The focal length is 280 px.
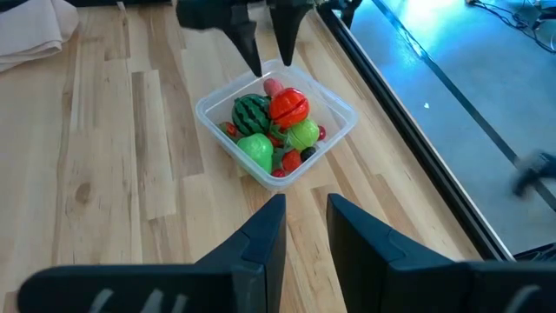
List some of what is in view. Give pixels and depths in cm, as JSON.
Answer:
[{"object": "produce", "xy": [277, 126], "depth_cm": 39.3}]

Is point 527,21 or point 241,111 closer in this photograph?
point 241,111

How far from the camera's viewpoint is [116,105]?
449 millimetres

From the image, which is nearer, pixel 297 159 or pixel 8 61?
pixel 297 159

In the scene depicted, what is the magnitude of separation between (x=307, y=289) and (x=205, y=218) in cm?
15.2

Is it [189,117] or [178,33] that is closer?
[189,117]

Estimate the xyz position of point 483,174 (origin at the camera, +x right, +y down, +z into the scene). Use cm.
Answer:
(120.4, 9.6, 164.8)

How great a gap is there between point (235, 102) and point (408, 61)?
2191mm

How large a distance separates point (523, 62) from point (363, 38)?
137.5cm

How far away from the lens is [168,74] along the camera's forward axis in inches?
19.66

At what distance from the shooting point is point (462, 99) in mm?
2003

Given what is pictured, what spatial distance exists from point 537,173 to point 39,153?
7.584 ft

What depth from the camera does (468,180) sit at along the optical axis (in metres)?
1.61

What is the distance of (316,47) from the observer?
1.943 feet

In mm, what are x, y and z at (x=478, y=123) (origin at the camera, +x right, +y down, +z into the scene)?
(1341, -231, 1884)

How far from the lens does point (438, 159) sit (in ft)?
1.42

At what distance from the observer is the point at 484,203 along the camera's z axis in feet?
5.04

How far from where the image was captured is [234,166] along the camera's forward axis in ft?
1.34
